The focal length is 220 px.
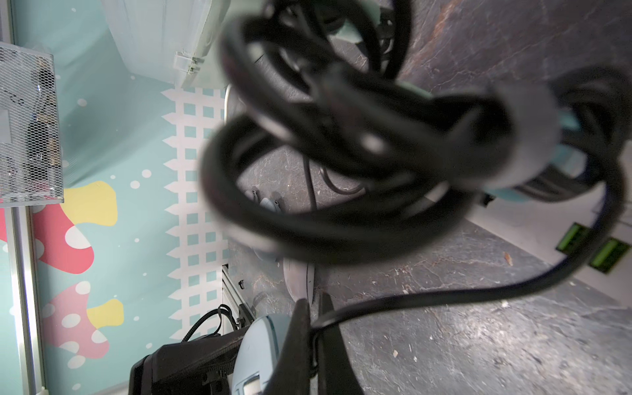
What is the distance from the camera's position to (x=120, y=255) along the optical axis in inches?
22.98

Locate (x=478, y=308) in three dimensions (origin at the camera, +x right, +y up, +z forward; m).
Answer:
(0.107, -0.070, 0.140)

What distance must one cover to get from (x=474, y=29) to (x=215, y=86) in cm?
58.4

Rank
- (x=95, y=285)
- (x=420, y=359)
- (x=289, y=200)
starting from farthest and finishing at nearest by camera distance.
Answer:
(x=95, y=285) > (x=289, y=200) > (x=420, y=359)

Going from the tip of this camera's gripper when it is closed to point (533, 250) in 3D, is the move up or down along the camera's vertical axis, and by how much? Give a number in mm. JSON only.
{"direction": "up", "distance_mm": 26}

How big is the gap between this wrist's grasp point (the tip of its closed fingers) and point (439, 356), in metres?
0.130

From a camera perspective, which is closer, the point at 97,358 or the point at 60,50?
the point at 60,50

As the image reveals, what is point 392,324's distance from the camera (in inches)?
7.59

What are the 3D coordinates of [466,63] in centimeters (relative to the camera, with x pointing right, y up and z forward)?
(10.0, 7.6, 14.0)

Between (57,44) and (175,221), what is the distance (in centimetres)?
45.0

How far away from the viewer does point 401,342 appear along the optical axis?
0.612 ft

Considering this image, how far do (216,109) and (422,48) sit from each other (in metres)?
0.658

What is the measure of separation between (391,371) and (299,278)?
129 mm

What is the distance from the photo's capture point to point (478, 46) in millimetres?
135

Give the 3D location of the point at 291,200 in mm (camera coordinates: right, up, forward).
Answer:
(-29, -13, 334)

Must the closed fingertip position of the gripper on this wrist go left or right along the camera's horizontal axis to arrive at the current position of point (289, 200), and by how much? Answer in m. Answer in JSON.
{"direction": "left", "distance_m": 0.033}

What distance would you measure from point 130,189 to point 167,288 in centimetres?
28.4

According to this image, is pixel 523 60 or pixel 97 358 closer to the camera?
pixel 523 60

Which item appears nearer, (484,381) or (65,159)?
(484,381)

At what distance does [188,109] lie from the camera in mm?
644

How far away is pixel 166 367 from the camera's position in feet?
0.518

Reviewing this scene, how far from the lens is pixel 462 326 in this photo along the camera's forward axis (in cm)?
14.8

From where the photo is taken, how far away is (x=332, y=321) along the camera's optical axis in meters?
0.077

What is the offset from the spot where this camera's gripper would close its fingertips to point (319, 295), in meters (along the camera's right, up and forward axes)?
(0.010, -0.072, 0.185)

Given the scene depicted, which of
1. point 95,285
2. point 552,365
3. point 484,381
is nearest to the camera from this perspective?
point 552,365

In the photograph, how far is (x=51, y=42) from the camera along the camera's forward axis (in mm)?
487

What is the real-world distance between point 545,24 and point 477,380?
7.68 inches
